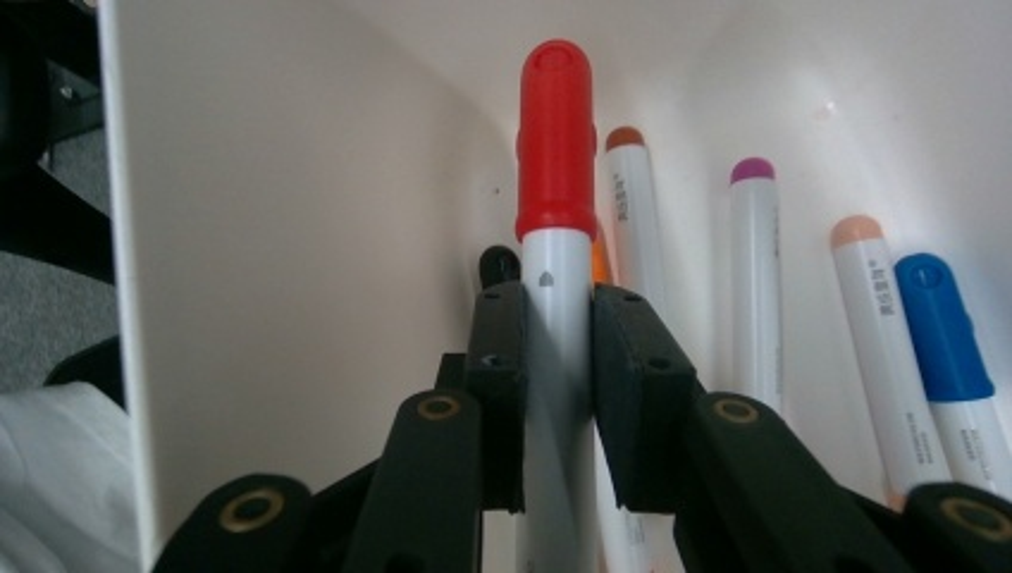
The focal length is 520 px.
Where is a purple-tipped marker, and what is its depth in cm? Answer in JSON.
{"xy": [755, 275], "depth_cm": 17.0}
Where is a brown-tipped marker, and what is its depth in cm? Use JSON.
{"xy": [633, 216], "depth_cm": 19.2}
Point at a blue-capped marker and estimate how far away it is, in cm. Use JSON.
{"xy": [941, 333], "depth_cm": 15.7}
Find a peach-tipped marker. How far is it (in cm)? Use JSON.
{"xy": [877, 323], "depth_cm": 16.1}
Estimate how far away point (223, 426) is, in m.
0.070
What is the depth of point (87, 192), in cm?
107.6
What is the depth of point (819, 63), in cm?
18.1
